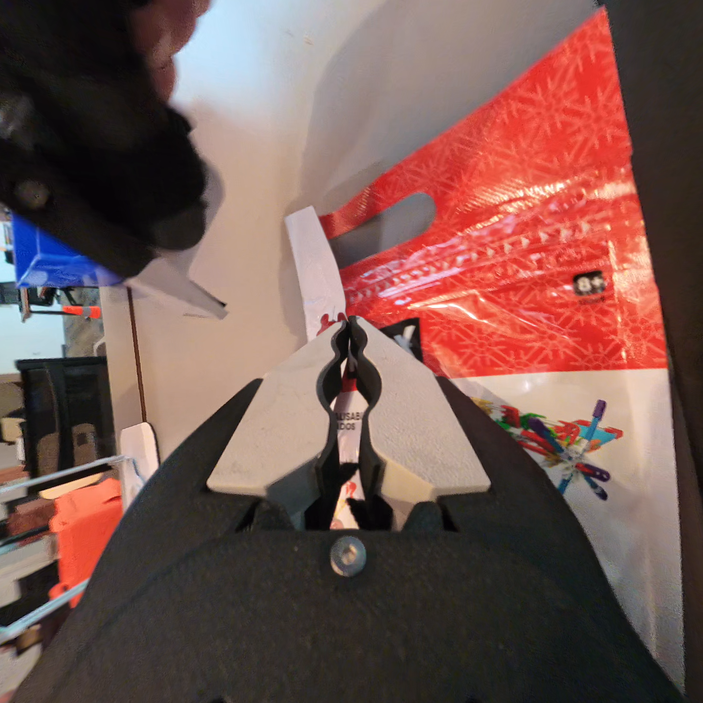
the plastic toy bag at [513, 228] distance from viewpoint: 11.3 centimeters
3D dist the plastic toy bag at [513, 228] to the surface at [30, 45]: 14.0 centimeters
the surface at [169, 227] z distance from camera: 10.4 centimeters
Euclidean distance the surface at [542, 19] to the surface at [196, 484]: 18.5 centimeters
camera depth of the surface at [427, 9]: 13.2 centimeters
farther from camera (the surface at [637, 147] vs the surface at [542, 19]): the surface at [542, 19]
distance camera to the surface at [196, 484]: 6.4 centimeters
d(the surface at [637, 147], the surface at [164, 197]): 14.3 centimeters
